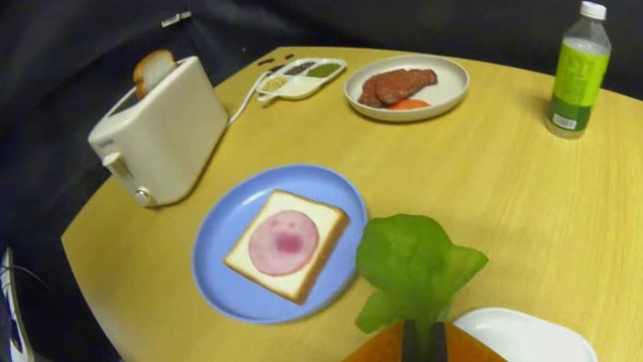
In the actual world, the spot at [278, 98] is how far from the blue plate at pixel [229, 291]? Roughly is fine.
about 437 millimetres

Which has the larger depth value, the toaster at pixel [160, 130] or the blue plate at pixel [229, 291]?
the toaster

What's the camera depth reading for the spot at [278, 98]? Roughly is fine.
about 625 millimetres

Give the depth of the spot at [379, 147] relative to the camera. Roughly is fine.
about 436 millimetres

Tell me if the spot at [579, 211] is farther away than the spot at [489, 311]. Reply YES or NO.
YES

